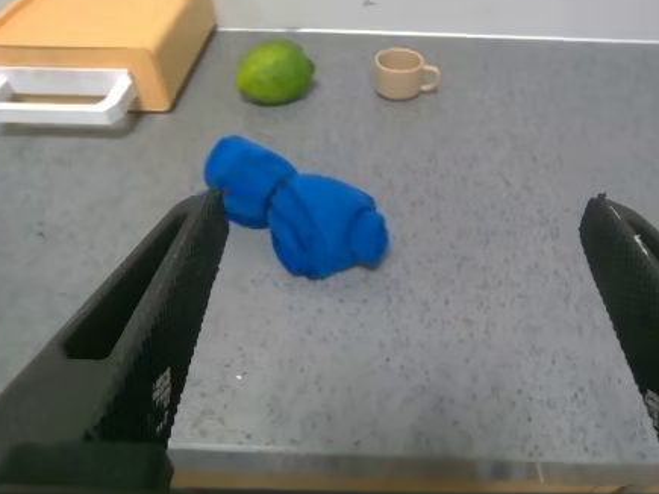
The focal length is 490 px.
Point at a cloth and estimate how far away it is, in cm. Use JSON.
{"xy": [320, 215], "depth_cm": 37.2}
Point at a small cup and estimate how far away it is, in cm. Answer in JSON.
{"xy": [402, 65], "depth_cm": 56.9}
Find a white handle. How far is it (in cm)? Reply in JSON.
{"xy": [38, 81], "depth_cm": 50.8}
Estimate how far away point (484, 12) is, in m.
0.656
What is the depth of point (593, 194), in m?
0.460
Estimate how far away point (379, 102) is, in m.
0.563
